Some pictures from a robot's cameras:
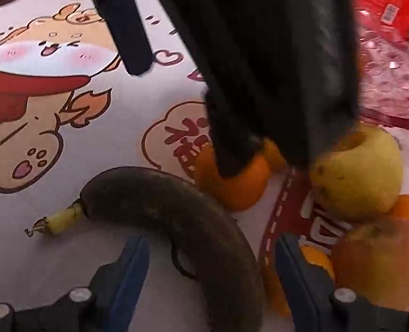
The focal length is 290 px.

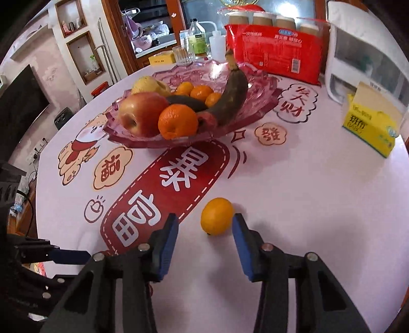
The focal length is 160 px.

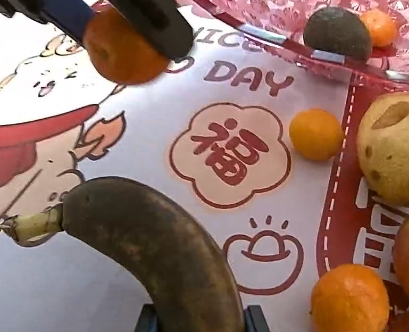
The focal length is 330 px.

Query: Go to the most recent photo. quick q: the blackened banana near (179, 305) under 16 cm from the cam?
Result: yes
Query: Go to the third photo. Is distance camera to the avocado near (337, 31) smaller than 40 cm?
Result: yes
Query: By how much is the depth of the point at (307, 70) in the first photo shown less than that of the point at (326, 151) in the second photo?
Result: 14.2 cm
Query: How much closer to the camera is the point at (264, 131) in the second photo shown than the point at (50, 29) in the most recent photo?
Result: 16.4 cm
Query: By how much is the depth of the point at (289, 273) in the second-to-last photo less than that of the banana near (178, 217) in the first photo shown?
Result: 8.3 cm
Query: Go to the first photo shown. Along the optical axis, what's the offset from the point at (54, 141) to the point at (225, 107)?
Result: -11.5 cm
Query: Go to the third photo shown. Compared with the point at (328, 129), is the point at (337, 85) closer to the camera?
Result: no
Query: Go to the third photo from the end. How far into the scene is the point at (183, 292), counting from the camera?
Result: 15.3 cm
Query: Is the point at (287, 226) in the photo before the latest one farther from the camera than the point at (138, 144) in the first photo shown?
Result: no
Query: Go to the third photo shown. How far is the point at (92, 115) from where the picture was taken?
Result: 25.7 cm
